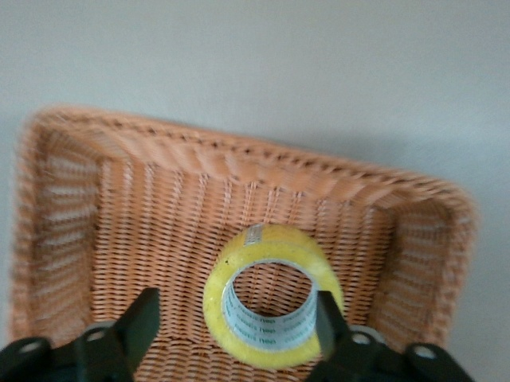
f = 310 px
Horizontal alignment with the tape at (274, 241) requires moving which way, left or right? Reply in plain English.
Right, as far as I can tell.
Tool tip moves 5.5 inches along its heading. Still short of the tape at (274, 241) afterwards?
no
